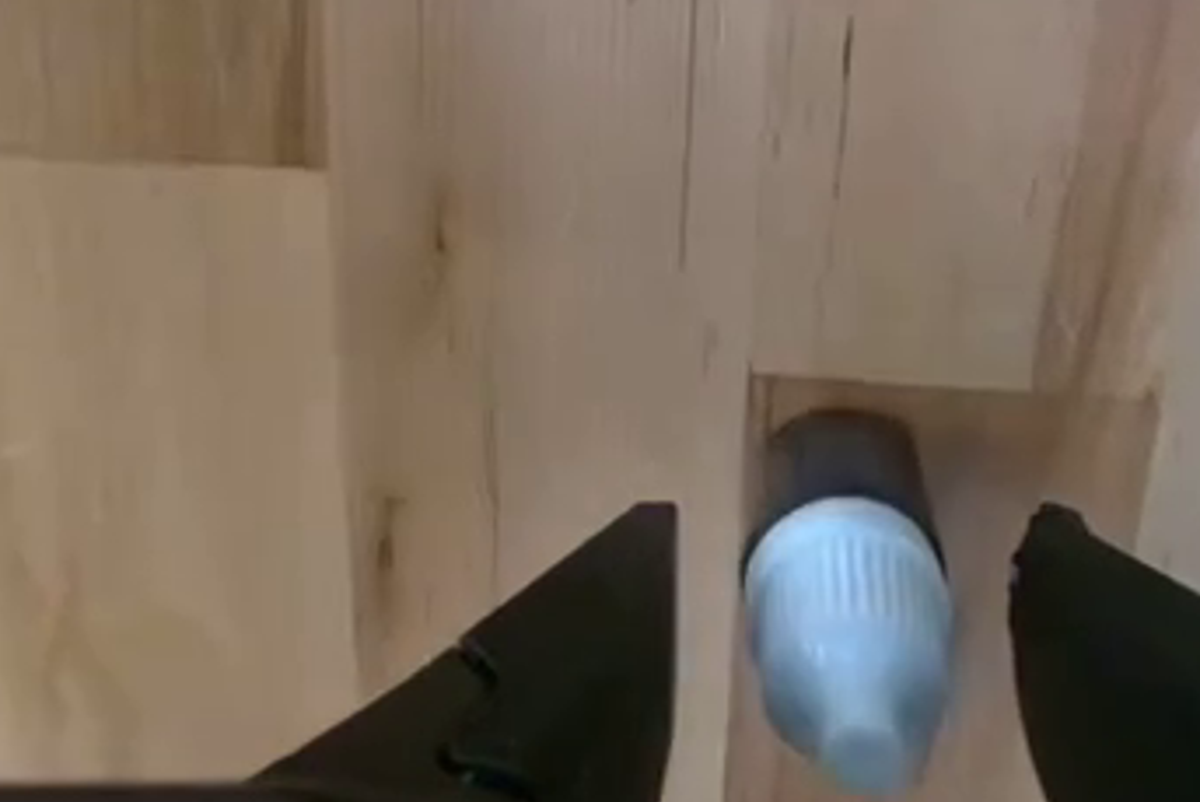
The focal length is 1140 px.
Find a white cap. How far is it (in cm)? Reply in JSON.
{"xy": [848, 607], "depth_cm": 8.8}
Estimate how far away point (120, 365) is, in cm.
12.2
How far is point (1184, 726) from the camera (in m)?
0.072
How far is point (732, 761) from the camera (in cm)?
13.5
